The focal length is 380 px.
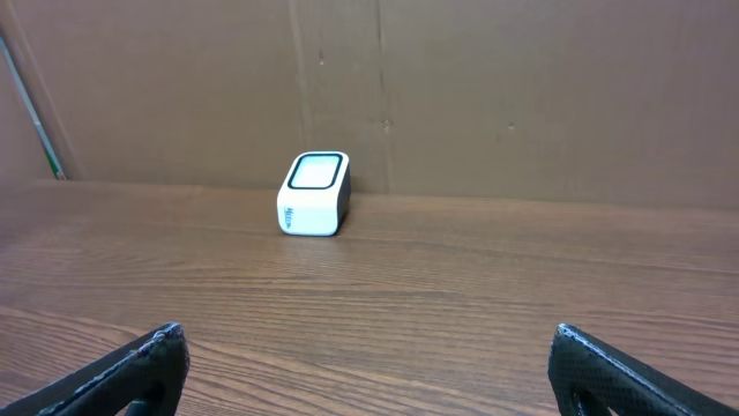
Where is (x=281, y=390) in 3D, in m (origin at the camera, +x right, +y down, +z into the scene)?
(-0.070, 0.151, 0.307)

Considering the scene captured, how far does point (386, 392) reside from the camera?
0.297m

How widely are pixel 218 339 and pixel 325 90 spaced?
421 millimetres

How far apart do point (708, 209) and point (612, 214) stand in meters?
0.130

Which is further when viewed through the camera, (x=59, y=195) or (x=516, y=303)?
(x=59, y=195)

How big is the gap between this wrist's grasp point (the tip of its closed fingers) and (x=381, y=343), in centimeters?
26.7

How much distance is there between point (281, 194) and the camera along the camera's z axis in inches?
21.05

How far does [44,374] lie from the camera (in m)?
0.340

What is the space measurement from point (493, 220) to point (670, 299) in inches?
8.77

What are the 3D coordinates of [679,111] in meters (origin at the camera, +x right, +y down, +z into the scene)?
(0.412, -0.125, 0.487)

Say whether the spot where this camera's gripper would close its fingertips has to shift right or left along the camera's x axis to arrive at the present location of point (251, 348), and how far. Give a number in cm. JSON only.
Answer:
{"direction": "left", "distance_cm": 10.8}

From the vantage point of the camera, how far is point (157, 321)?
396mm

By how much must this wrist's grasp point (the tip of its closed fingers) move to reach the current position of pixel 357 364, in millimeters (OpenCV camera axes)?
(-7, 103, 230)

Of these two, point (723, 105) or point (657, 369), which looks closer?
point (657, 369)

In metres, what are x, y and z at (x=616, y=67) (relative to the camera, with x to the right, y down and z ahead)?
(0.330, -0.183, 0.489)

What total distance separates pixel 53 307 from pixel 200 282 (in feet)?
0.543

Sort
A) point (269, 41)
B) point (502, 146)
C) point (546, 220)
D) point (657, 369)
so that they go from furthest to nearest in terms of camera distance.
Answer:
point (269, 41) → point (502, 146) → point (546, 220) → point (657, 369)

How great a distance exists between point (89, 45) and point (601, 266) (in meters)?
0.966

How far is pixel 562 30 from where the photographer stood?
1.605 feet

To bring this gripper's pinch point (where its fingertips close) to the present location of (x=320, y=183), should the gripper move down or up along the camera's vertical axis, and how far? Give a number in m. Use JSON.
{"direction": "up", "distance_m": 0.068}

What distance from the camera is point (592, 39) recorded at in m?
0.483

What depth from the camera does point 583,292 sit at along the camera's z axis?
38.5 centimetres

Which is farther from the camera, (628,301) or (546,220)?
(546,220)

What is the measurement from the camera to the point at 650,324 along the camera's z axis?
340 mm

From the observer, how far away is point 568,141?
0.543 meters

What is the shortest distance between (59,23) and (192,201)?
46.4 centimetres

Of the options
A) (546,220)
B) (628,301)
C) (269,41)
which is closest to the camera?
(628,301)
